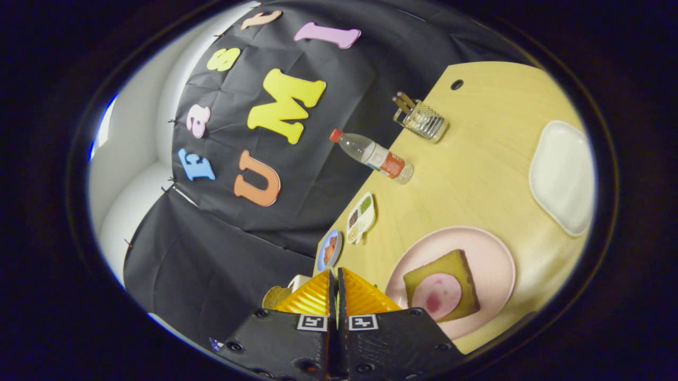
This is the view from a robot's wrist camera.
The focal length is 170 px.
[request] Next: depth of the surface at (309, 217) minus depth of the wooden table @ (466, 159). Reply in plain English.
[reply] Roughly 720 millimetres farther from the camera.
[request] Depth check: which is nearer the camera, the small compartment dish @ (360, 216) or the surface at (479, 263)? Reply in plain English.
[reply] The surface at (479, 263) is in front.
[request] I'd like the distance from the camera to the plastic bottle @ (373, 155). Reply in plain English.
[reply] About 386 millimetres.
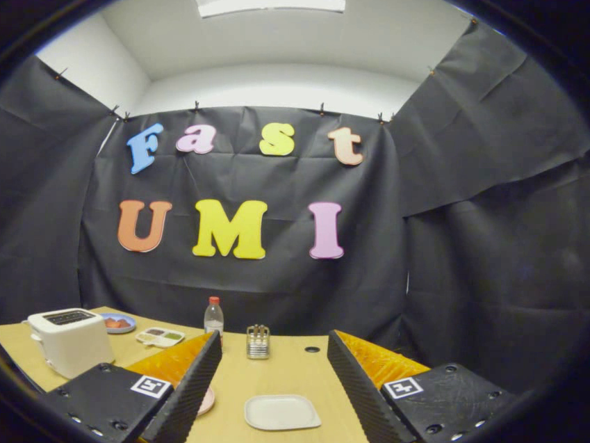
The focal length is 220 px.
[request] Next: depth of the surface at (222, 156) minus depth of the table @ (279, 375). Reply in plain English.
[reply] Roughly 660 millimetres farther from the camera.
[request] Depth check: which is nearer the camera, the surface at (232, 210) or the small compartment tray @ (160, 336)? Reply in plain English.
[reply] The small compartment tray @ (160, 336) is in front.
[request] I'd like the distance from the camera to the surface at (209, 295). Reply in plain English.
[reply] About 949 millimetres.
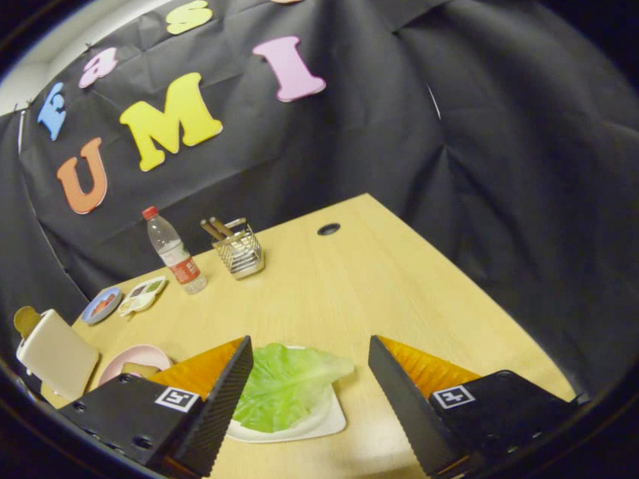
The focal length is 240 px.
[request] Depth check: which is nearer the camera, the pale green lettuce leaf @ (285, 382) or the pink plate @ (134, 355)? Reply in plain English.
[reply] The pale green lettuce leaf is in front.
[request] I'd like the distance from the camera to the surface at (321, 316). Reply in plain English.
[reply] About 306 millimetres.
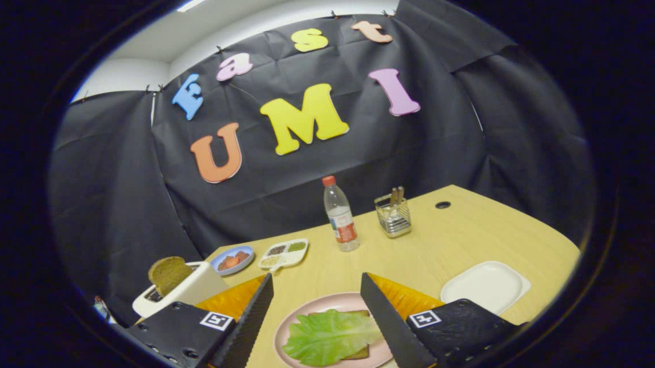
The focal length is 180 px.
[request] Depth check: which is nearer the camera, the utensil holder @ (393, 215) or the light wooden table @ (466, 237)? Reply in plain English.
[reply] The light wooden table is in front.
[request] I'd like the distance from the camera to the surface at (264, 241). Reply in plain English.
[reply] About 764 millimetres.
